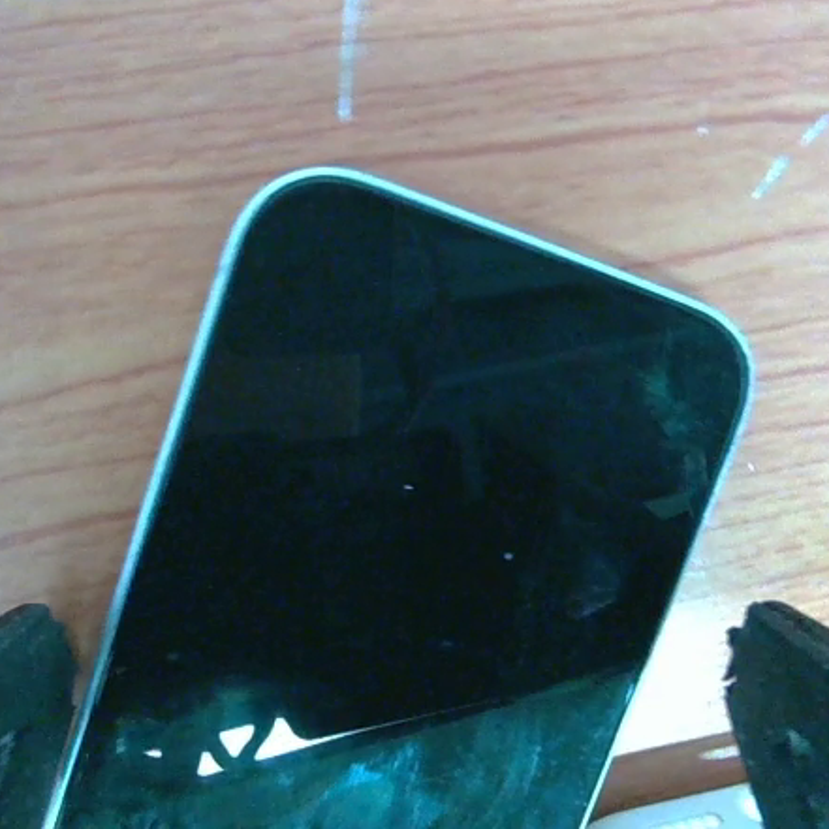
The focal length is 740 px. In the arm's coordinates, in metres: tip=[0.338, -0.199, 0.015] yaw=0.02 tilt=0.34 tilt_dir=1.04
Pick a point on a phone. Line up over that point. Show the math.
Phone: pixel (452, 435)
Going straight down, the gripper lands at: (392, 629)
Error right in the picture ≈ 0.009 m
Error up in the picture ≈ 0.027 m
Picture right, in the arm's axes = (cos(yaw), sin(yaw)) = (cos(0.02), sin(0.02)) = (1.000, 0.020)
Picture up, in the arm's axes = (-sin(yaw), cos(yaw)) = (-0.020, 1.000)
Move = error right × picture right + error up × picture up = 0.009 × (1.000, 0.020) + 0.027 × (-0.020, 1.000) = (0.008, 0.027) m
New position = tip + move = (0.338, -0.199) + (0.008, 0.027) = (0.346, -0.172) m
Length of the move = √(0.008² + 0.027²) = 0.028 m
Lined up to begin with (within 0.02 m)? 0.028 ≥ 0.02, so no
